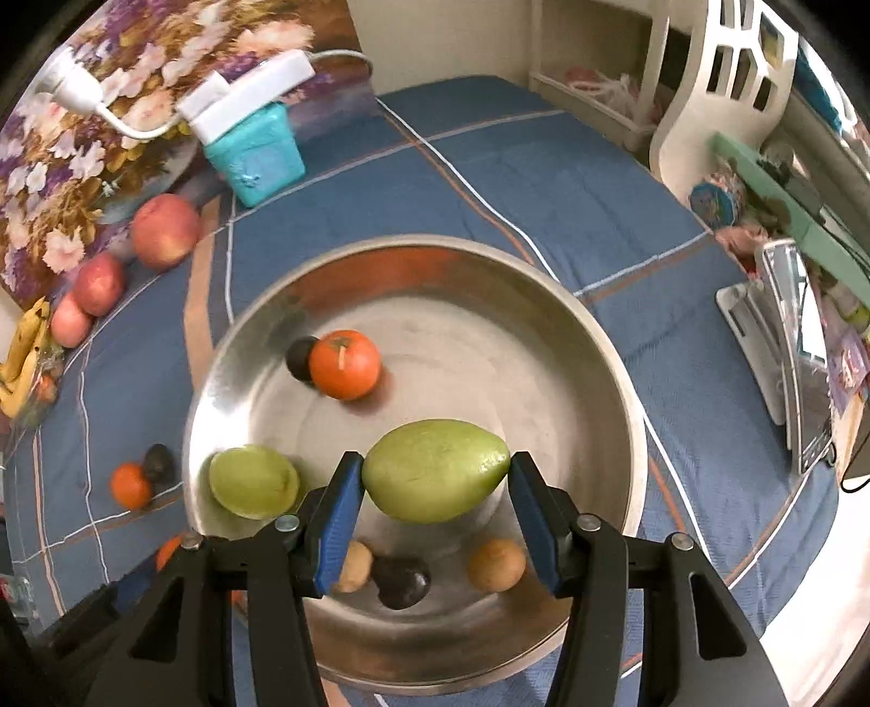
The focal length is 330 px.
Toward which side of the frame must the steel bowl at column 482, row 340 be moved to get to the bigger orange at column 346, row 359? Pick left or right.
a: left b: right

a

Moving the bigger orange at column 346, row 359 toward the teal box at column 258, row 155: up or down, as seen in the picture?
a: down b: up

b

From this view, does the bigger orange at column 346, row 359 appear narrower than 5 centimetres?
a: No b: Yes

b

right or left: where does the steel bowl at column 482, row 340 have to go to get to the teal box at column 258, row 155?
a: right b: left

b

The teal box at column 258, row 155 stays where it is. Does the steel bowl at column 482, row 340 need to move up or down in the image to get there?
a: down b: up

b

